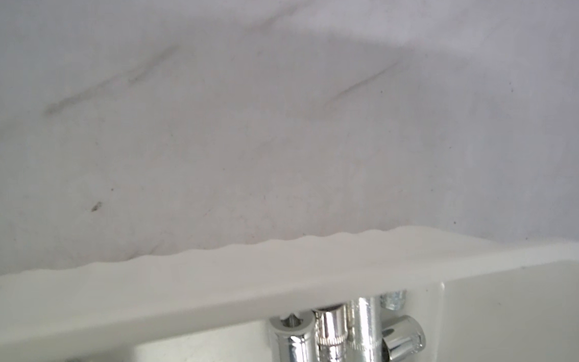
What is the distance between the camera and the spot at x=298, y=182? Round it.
0.14 metres.
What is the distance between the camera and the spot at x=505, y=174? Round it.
0.20 metres.
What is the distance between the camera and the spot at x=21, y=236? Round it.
0.09 metres.
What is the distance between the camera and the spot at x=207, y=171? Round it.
0.12 metres.
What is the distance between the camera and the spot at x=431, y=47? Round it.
0.16 metres.
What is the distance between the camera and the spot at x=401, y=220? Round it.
0.17 metres.
